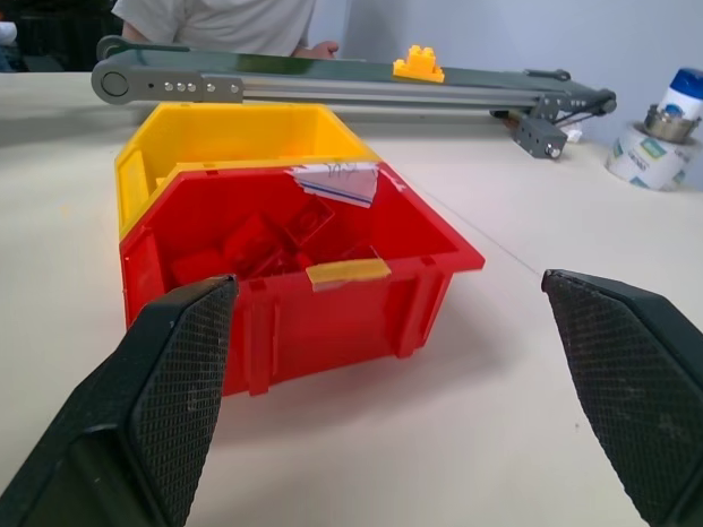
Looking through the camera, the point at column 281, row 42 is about 1088 millimetres away.
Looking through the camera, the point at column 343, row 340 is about 243 millimetres away.
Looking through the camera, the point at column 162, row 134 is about 347 millimetres away.
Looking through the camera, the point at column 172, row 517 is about 66 millimetres away.
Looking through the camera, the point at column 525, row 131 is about 621 millimetres away.
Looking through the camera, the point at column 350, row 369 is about 256 millimetres away.
